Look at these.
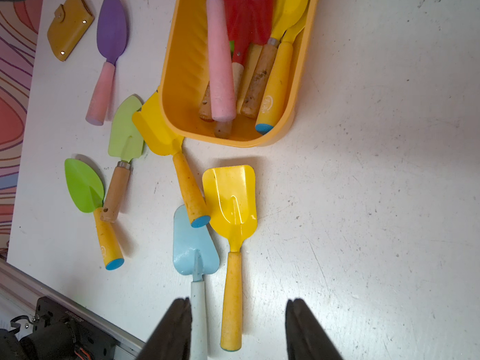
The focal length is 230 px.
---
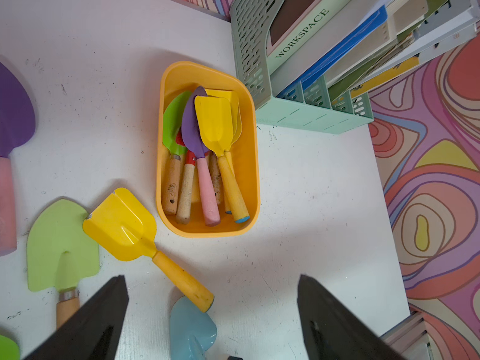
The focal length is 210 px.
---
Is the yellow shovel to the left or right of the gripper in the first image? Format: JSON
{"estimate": "left"}
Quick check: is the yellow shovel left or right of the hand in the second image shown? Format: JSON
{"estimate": "left"}
